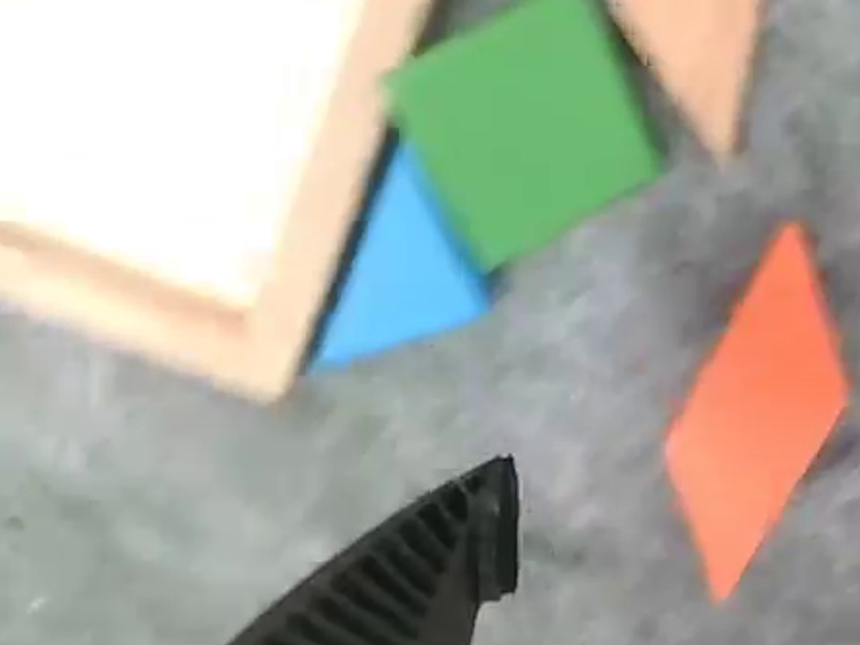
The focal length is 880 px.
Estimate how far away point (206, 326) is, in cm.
15.5
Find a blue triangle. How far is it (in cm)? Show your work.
Position in the image: (394, 277)
Endpoints: (355, 255), (485, 305)
Apparent span = √((485 - 355)² + (305 - 255)²) = 139 px
True span ≈ 2.4 cm
Distance from the camera = focal length · true span / apparent span = 880 · 2.4 / 139 = 15.2 cm
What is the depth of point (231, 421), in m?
0.170
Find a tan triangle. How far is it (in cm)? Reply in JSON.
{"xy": [709, 6], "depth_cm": 14.1}
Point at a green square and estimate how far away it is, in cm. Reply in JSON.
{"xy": [523, 117], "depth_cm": 14.4}
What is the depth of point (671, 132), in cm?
15.4
